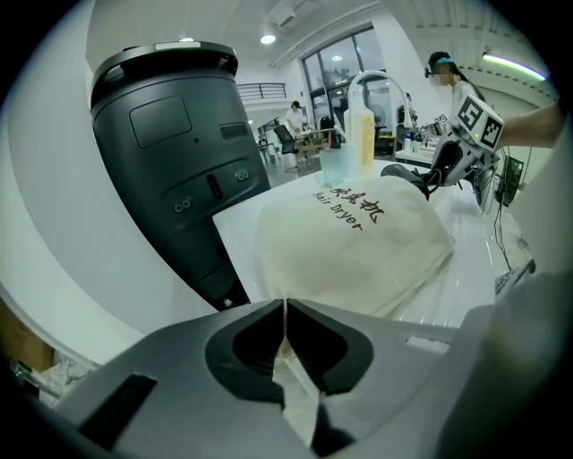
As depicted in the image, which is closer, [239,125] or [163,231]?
[163,231]

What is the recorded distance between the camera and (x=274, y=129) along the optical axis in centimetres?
233.5

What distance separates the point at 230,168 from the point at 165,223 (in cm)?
27.0

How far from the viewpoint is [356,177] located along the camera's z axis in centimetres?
40.7

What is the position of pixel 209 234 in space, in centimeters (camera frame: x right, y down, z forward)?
(-25.6, 0.9, 41.9)

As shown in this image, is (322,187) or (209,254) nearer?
(322,187)

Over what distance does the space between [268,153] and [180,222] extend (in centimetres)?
474.6

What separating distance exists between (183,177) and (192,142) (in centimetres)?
10.6

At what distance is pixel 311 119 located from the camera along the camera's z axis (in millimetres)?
4398

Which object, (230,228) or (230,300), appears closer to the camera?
(230,228)

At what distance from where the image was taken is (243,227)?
25.3 centimetres

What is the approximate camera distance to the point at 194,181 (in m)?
0.342

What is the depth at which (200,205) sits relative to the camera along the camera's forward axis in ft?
1.233

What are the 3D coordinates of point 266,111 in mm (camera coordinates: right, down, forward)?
(-748, -4696, 4235)

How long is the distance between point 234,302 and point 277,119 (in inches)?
239.66

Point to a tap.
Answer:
(365, 73)

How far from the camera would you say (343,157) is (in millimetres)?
345

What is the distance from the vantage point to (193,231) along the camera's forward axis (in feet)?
1.244
